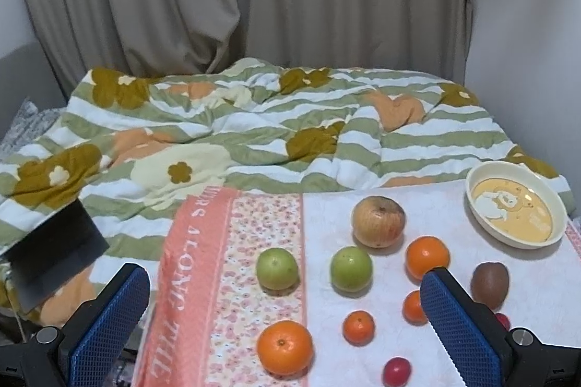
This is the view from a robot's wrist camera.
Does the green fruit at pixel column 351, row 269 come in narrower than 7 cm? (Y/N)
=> Y
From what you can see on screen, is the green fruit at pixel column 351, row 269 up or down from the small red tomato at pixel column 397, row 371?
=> Up
